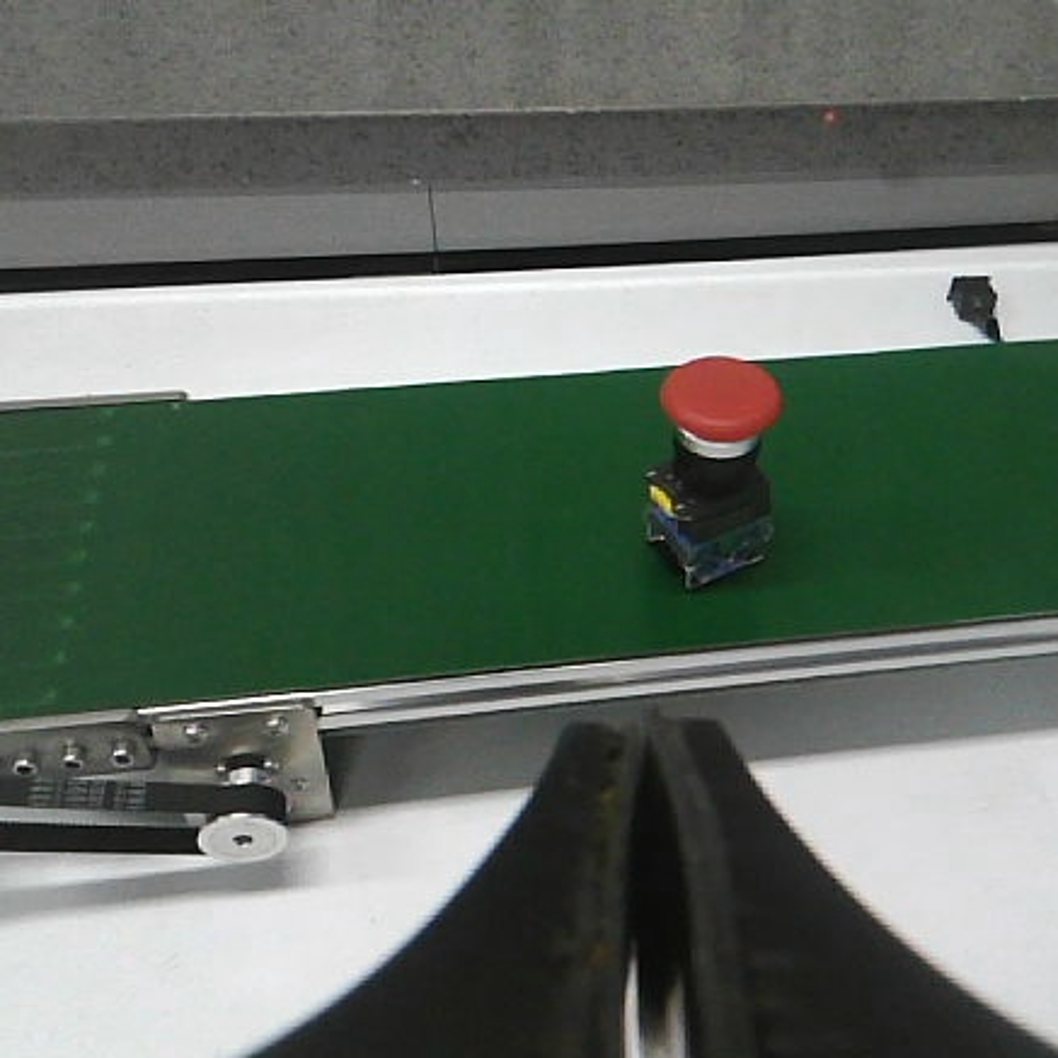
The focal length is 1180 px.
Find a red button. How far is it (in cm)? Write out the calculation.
Position in the image: (722, 398)
Edge pixels: (662, 399), (780, 399)
Size in the image = 780 - 662 = 118 px
Real size ≈ 3.7 cm
Distance = focal length · real size / size in the image = 1180 · 3.7 / 118 = 37.0 cm
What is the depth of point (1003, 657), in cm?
41.9
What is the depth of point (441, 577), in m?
0.411
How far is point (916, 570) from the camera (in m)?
0.420
